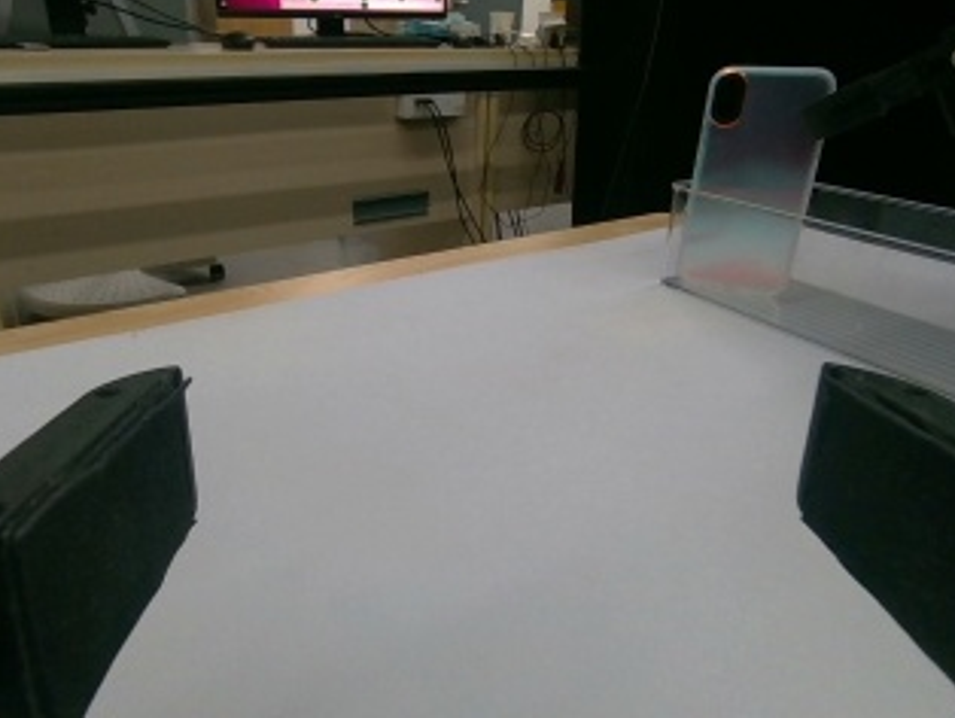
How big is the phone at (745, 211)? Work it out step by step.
Physical size: about 14.4 cm
Edge pixels: (729, 291), (775, 67)
Apparent size = sqrt((775 - 729)^2 + (291 - 67)^2) = 229 px
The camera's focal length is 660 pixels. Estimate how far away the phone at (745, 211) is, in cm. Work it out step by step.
Depth = focal length * physical size / apparent size = 660 * 14.4 / 229 = 41.5 cm
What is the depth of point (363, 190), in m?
1.57
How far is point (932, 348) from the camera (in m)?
0.38
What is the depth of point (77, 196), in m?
1.27
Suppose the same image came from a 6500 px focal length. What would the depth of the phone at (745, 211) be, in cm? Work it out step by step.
Depth = focal length * physical size / apparent size = 6500 * 14.4 / 229 = 408.7 cm
